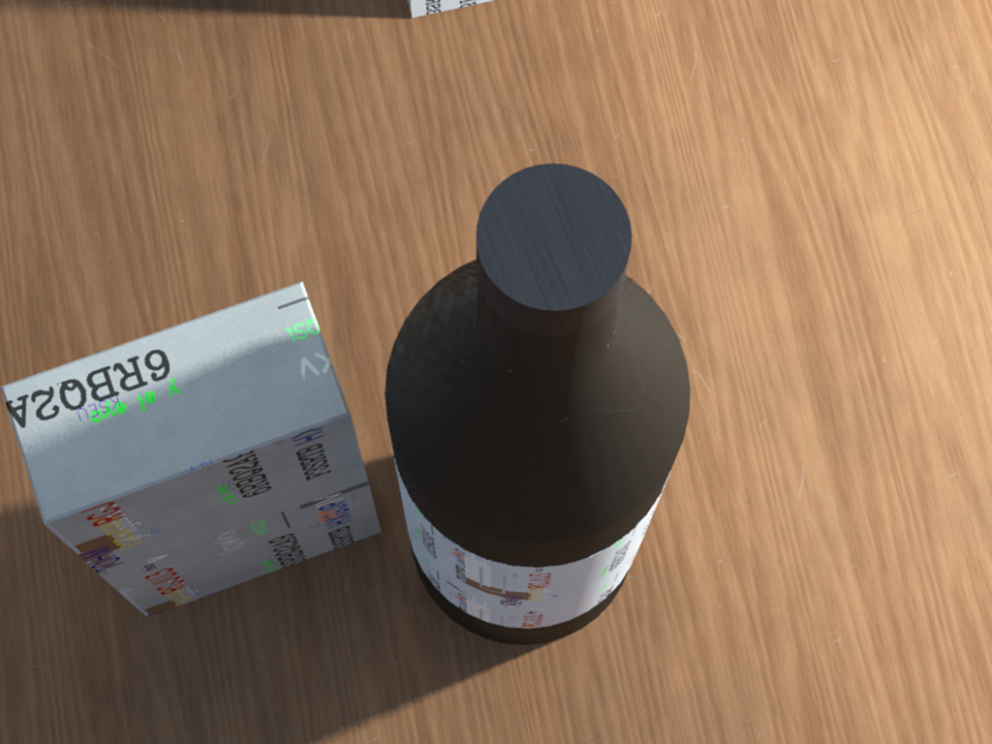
Prompt: Identify whichever of the bottle at 535,413 and pixel 506,565 lies farther from the camera.
Response: pixel 506,565

Prompt: Which is nearer in depth, the box at 198,452 or pixel 316,666?
Response: box at 198,452

Prompt: How far is pixel 111,389 from me, looking through this camera (centimetres)? Leave out the unit.
Response: 51.3

Prompt: Estimate depth: pixel 536,254. In centimetres, please. Leave out the unit.
Response: 37.7

Prompt: Which has the lower depth value, pixel 170,385 or pixel 765,599?
Response: pixel 170,385

Prompt: Find the depth of pixel 348,536. In centimetres, please. Leave out the unit.
Response: 65.4

Prompt: How far is the box at 198,452 located from the bottle at 535,413 (centimetres)? Leave out the unit.
Response: 11.1

Prompt: What's the as-the-crow-flies distance from pixel 765,599 to pixel 316,666 (centimetres)? Leave out the unit.
Response: 15.2

